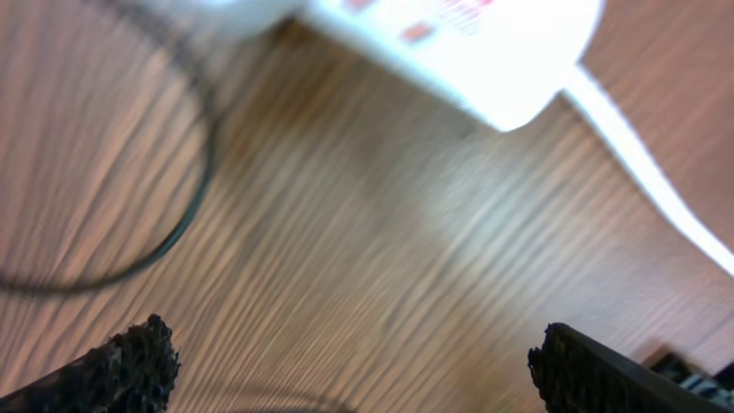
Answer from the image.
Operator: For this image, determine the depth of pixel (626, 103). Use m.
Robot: I'd say 0.183 meters.
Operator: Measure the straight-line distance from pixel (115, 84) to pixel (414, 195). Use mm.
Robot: It comes to 141 millimeters.
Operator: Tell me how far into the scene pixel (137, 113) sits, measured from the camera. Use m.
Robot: Estimated at 0.157 meters.
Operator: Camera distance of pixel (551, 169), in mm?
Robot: 193 millimeters.
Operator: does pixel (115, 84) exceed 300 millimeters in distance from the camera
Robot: no
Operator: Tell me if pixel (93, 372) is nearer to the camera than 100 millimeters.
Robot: yes
